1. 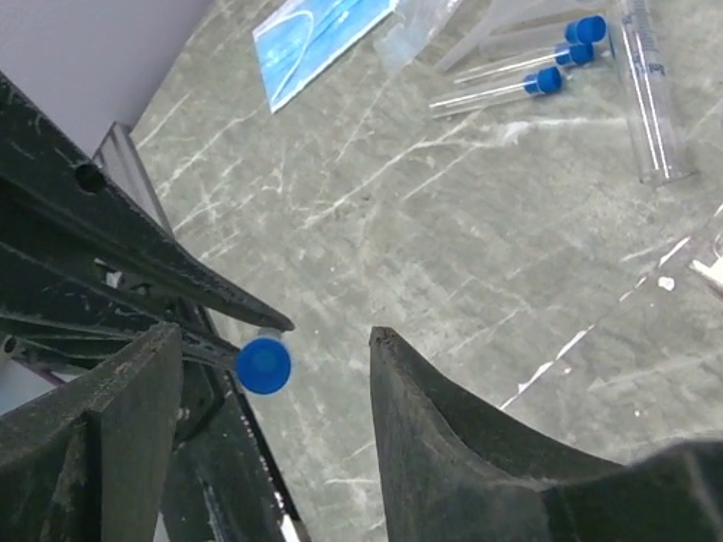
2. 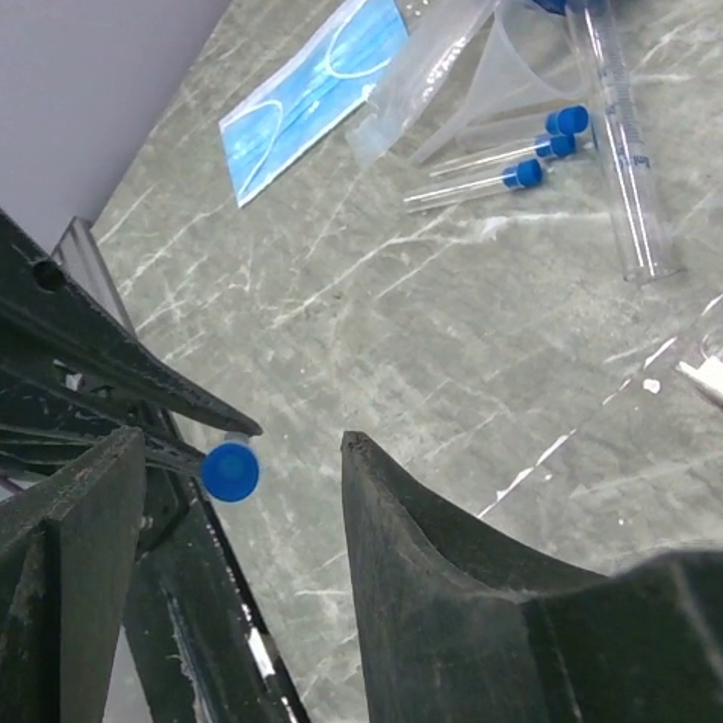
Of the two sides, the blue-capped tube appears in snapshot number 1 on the right.
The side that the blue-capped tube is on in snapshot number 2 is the right.
